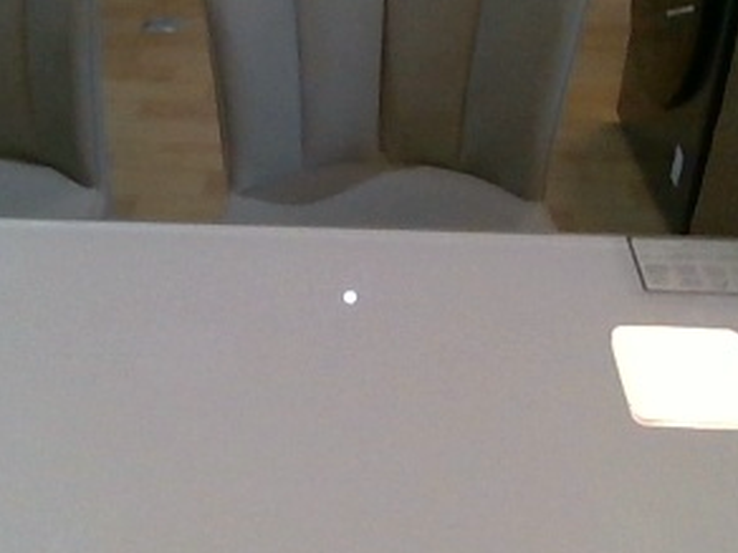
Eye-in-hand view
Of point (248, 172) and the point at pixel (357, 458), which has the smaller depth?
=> The point at pixel (357, 458).
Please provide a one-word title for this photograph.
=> Tabletop
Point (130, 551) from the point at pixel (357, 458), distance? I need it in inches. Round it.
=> Approximately 6 in.
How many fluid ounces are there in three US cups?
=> Three US cups contain 24 US fluid ounces.
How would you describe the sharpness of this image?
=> Somewhat soft and grainy
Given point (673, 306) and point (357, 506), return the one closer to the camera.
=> Point (357, 506).
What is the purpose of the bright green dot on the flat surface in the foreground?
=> The dot on the surface is white rather than green, and its purpose is not evident from the photograph.
